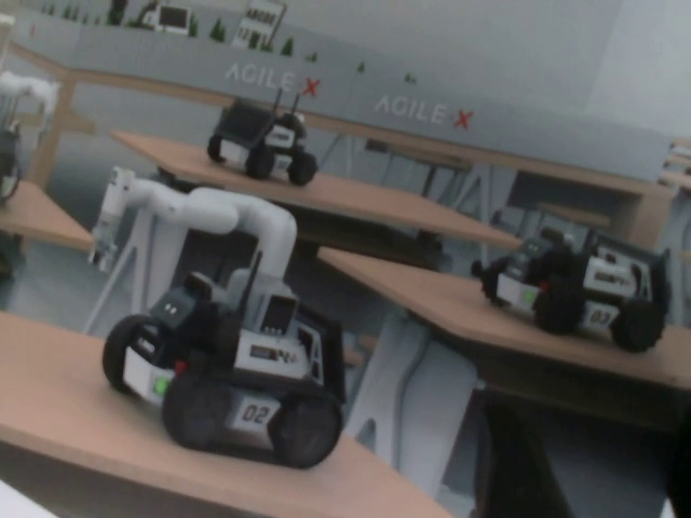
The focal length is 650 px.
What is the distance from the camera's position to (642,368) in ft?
0.437

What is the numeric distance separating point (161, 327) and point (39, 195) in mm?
58

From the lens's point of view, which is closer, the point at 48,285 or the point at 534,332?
the point at 534,332

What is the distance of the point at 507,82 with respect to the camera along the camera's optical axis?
15.2 centimetres

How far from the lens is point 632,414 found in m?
0.135

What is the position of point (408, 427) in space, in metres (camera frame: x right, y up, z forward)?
(0.015, -0.035, 0.149)

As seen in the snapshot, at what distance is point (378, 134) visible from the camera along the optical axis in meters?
0.159

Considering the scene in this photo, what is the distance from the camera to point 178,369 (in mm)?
163

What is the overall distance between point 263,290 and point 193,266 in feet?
0.067

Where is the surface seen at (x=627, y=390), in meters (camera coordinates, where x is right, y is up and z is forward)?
(0.059, -0.024, 0.136)

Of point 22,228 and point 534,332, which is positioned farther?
point 22,228

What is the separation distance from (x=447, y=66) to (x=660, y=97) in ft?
0.154

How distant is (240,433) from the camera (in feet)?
0.524

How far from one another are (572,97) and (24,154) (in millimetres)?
149

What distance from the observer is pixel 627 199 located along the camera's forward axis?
142mm

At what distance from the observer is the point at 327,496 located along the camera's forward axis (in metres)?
0.150

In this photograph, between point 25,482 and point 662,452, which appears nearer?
point 662,452

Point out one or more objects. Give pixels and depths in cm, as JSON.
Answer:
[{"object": "page", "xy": [19, 503], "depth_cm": 17.5}]
